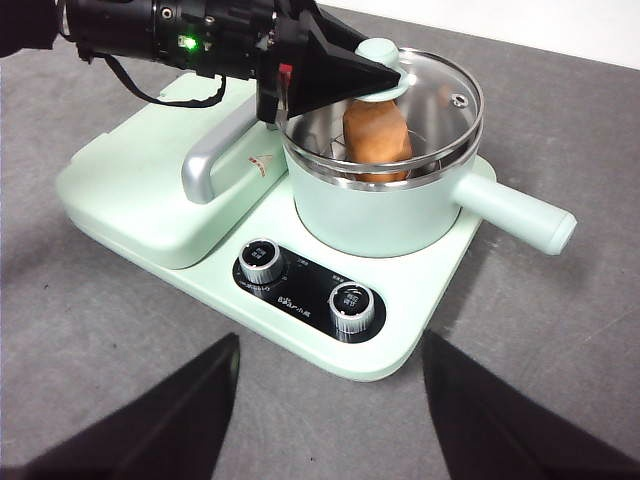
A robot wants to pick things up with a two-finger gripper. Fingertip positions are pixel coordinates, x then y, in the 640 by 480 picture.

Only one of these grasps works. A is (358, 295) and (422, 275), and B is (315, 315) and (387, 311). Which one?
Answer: B

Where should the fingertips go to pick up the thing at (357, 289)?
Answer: [[315, 311], [386, 310]]

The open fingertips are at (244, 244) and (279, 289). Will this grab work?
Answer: Yes

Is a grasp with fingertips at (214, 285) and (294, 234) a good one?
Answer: No

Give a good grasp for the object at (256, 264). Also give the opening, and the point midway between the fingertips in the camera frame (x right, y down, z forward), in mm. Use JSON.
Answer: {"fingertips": [[236, 243], [292, 286]], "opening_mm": 68, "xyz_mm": [-53, 21, 370]}

